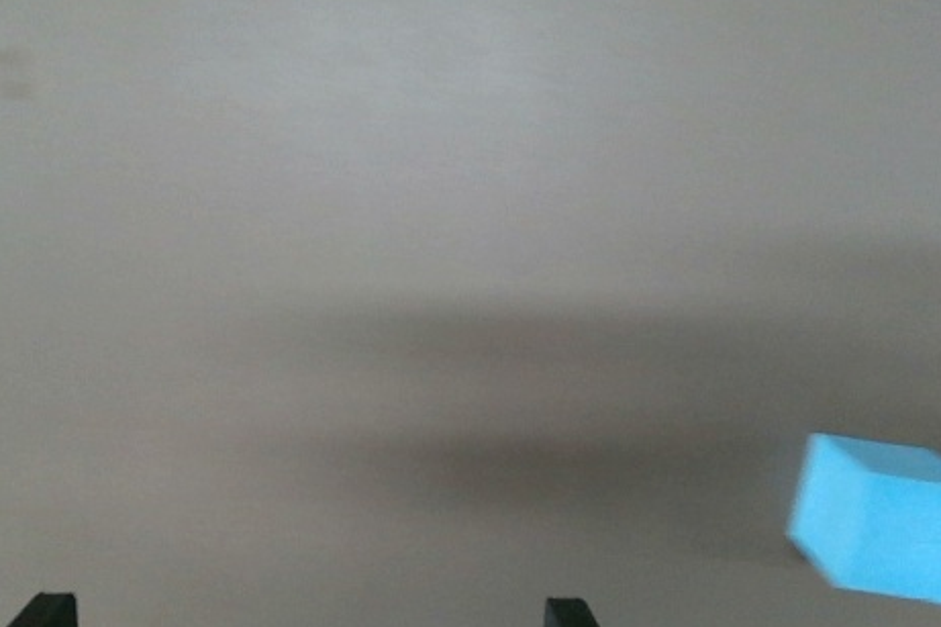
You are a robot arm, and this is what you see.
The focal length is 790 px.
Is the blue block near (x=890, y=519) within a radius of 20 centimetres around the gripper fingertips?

no

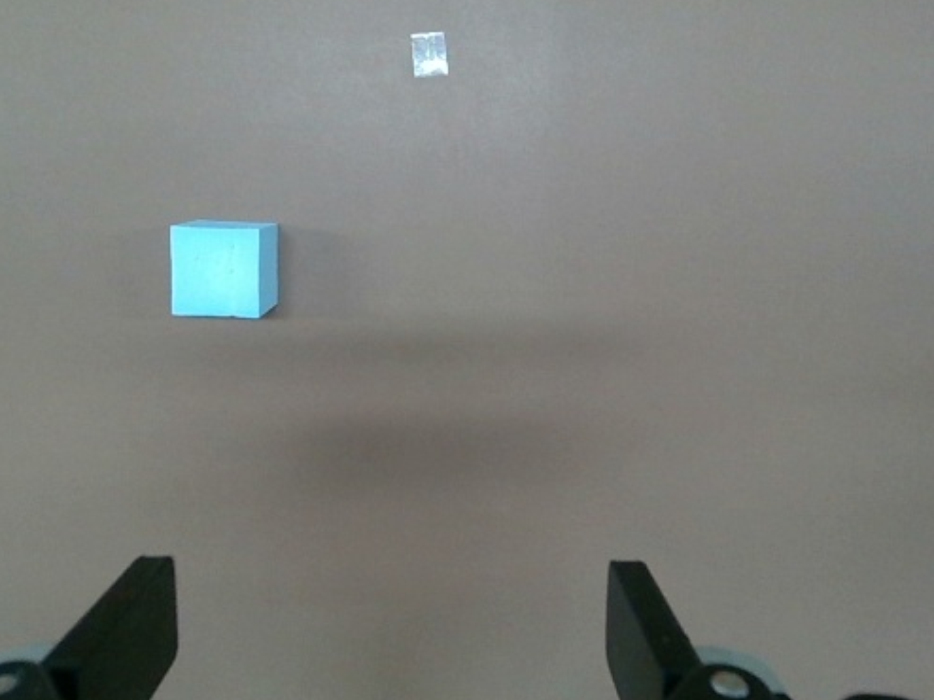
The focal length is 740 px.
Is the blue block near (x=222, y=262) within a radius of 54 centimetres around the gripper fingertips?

yes

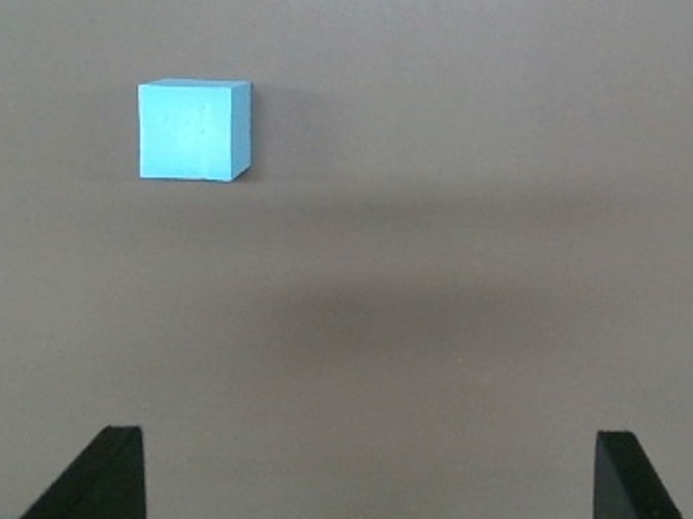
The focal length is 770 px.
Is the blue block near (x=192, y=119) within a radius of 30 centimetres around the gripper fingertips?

no

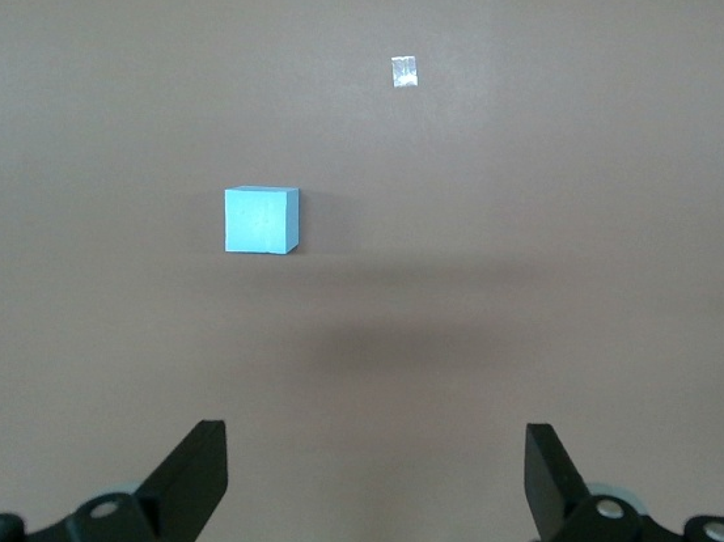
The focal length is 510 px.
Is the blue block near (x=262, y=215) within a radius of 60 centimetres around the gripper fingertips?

yes

